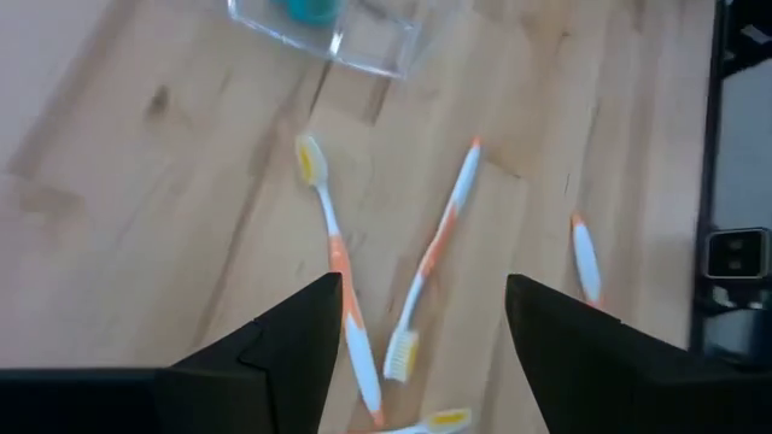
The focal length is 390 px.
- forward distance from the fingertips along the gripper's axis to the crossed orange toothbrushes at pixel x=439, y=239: 6.2 inches
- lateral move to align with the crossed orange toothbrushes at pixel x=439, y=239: Right by 1.0 inches
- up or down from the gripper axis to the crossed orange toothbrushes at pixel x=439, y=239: Down
